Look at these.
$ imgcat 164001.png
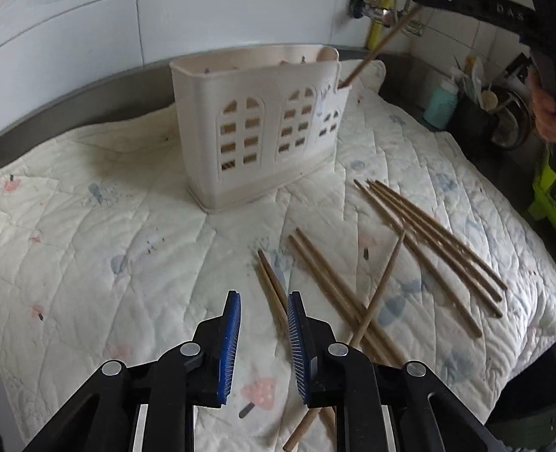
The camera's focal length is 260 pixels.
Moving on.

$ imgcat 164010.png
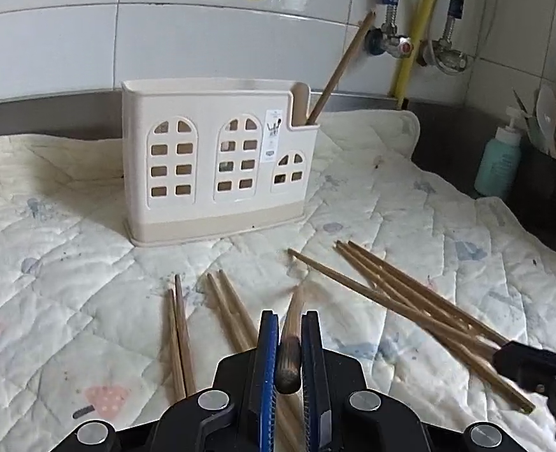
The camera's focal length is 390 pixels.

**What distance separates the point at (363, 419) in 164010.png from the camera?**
It's about 7.1 centimetres away.

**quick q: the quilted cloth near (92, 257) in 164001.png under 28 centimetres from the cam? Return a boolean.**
true

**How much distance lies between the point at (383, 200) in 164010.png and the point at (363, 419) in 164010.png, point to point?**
Approximately 46.7 centimetres.

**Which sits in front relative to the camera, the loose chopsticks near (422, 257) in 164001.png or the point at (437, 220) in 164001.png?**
I'd say the loose chopsticks near (422, 257) in 164001.png.

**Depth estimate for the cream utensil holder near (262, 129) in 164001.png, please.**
Somewhere near 21.9 centimetres.

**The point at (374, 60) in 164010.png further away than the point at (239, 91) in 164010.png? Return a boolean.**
true

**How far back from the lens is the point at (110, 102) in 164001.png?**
24.5 centimetres, roughly.

